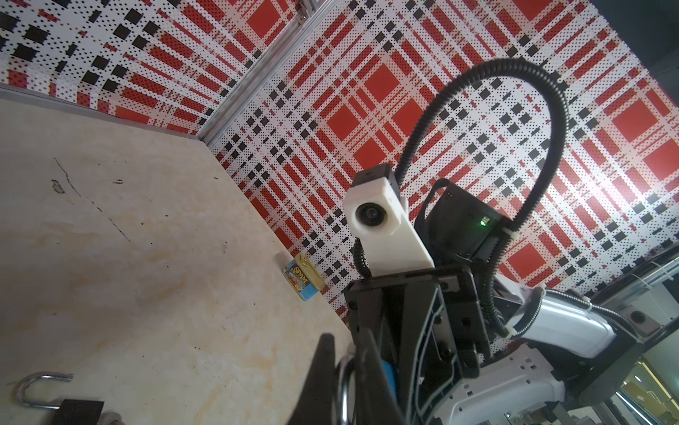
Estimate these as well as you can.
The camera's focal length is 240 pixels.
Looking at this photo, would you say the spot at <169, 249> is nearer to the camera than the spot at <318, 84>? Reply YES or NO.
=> YES.
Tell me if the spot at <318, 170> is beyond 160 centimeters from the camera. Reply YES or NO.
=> NO.
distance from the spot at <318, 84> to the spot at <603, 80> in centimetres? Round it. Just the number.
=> 69
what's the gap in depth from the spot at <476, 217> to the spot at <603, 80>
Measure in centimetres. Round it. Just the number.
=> 35
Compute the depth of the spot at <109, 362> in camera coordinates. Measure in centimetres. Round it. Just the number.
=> 24
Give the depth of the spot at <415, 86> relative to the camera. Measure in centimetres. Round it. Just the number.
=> 63
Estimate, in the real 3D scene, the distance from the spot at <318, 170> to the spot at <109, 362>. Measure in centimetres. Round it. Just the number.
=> 55
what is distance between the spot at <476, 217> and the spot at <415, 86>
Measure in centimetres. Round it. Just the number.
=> 52
